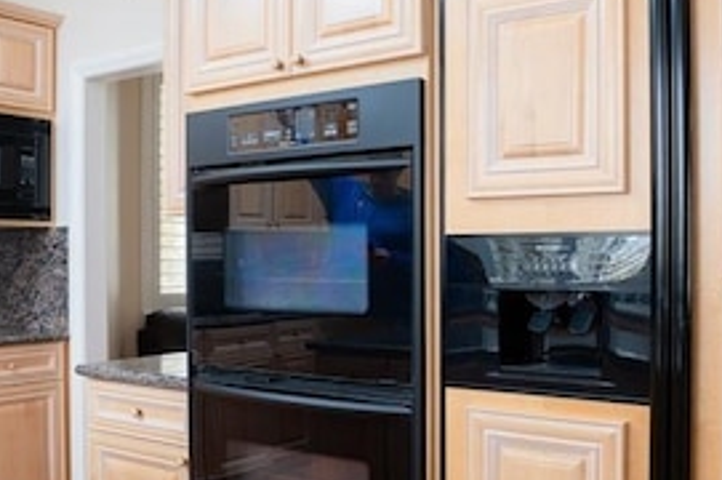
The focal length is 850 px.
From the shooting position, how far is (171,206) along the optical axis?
2.80 metres

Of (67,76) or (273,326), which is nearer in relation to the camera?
(273,326)

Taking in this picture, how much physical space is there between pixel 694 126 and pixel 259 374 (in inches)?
47.7

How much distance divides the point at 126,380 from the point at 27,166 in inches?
60.3

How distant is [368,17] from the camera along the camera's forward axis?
6.47 ft

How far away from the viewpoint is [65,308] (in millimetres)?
3886

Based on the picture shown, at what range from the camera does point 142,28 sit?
3536mm

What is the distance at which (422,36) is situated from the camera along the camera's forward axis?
1.89 metres

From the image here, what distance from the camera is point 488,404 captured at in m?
1.78

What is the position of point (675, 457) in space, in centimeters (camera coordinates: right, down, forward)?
(59, 40, 155)

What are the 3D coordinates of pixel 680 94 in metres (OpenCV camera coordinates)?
(0.59, -0.26, 1.55)

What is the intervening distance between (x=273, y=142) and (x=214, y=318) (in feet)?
1.65

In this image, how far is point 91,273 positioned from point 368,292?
2.22 meters

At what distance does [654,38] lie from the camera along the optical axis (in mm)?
1583

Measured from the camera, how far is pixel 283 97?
2154 millimetres

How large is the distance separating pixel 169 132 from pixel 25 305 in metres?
1.73

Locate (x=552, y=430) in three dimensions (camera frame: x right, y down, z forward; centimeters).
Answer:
(39, 39, 170)

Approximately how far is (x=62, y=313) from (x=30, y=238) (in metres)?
0.42

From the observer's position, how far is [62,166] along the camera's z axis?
3883 mm

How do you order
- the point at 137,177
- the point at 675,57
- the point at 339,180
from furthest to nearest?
the point at 137,177 > the point at 339,180 > the point at 675,57

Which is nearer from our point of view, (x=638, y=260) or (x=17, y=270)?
(x=638, y=260)

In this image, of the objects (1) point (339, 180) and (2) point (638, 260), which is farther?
(1) point (339, 180)

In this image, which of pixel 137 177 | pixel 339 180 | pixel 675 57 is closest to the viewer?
pixel 675 57
